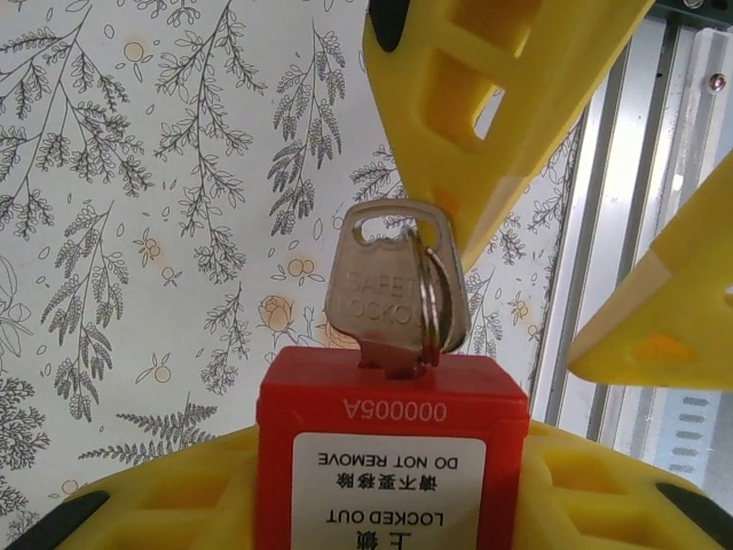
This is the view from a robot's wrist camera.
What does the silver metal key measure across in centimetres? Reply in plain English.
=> Probably around 2.2 cm.
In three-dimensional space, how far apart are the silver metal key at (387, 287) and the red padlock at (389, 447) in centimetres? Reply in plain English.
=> It's about 2.3 cm.
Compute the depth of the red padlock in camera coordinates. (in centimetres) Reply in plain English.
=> It's about 6.1 cm away.
